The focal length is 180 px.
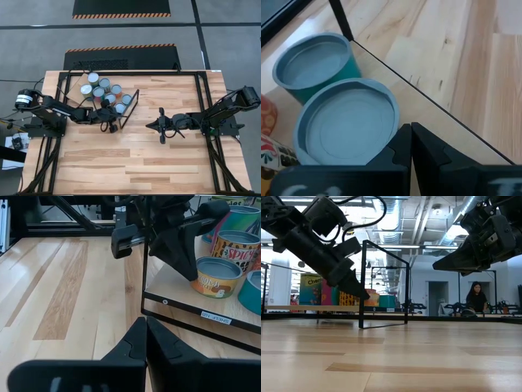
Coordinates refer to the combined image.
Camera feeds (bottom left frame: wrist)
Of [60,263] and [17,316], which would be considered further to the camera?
[60,263]

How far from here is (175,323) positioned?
0.287 meters

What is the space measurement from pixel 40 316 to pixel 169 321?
216 millimetres

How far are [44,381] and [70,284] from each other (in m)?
0.354

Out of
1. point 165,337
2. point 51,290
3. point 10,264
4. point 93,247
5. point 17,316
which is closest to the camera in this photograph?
point 165,337

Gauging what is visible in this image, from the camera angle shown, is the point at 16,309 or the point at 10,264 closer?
the point at 16,309

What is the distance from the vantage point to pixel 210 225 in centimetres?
28.8

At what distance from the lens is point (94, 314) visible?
29.9cm

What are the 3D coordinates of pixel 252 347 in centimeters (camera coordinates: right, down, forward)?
(17.3, 7.5, 24.9)

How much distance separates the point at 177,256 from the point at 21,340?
0.257m

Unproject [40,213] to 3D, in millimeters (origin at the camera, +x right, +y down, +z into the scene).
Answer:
(-320, -283, 611)

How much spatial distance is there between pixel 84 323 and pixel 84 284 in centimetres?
11.2

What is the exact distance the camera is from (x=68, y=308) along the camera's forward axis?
12.17 inches

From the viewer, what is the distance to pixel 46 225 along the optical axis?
59.8 centimetres

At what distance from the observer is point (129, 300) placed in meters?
0.331

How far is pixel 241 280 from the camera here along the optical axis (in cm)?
29.9

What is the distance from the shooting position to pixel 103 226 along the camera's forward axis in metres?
0.590
